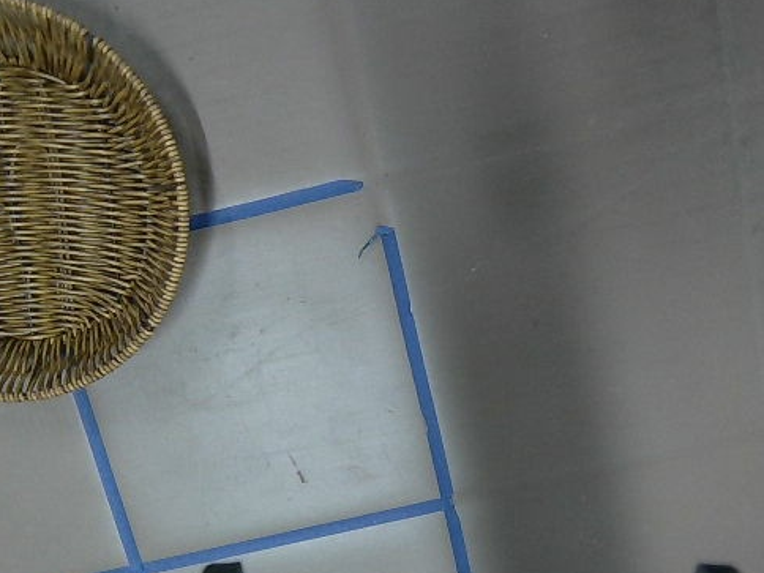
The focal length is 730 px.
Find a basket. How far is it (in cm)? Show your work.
Pixel: (59, 172)
Endpoints: (37, 3), (37, 398)
Size in the image = 398 − 3 = 395 px
True size ≈ 24.1 cm
Distance from the camera = focal length × true size / size in the image = 730 × 24.1 / 395 = 44.5 cm
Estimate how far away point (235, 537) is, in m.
0.53
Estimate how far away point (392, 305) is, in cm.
49.9
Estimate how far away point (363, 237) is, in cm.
48.9
